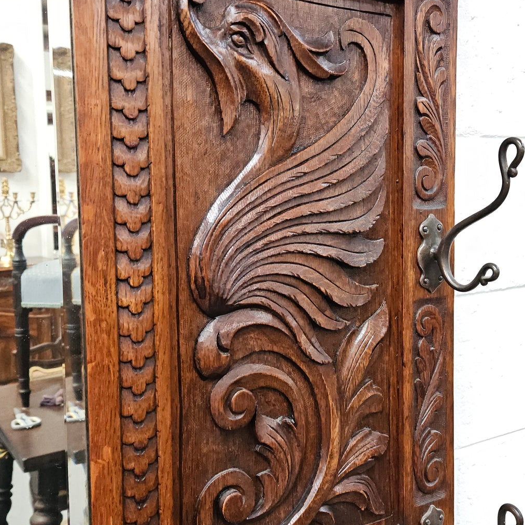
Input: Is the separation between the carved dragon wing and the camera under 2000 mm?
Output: yes
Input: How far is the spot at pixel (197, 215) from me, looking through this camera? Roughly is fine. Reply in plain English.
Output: The picture puts the spot at pixel (197, 215) at a depth of 809 mm.
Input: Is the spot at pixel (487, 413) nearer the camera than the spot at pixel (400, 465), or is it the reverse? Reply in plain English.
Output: Of the spot at pixel (487, 413) and the spot at pixel (400, 465), the camera is closer to the spot at pixel (400, 465).
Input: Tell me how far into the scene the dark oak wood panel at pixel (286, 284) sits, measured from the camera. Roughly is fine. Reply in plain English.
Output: The depth of the dark oak wood panel at pixel (286, 284) is 854 mm.
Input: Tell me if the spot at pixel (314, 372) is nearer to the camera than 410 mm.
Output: no
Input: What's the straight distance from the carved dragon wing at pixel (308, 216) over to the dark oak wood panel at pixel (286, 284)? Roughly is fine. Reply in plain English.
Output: A straight line from the carved dragon wing at pixel (308, 216) to the dark oak wood panel at pixel (286, 284) would be 64 mm long.
